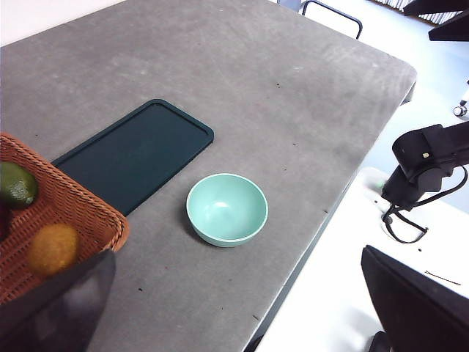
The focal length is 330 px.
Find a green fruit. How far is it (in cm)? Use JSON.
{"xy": [18, 185], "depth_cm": 46.0}
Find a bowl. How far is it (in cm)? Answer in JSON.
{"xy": [227, 204], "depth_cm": 54.1}
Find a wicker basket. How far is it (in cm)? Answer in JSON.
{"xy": [64, 201], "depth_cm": 47.9}
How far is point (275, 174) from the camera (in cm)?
61.3
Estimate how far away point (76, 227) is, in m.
0.484
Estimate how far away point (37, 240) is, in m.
0.418
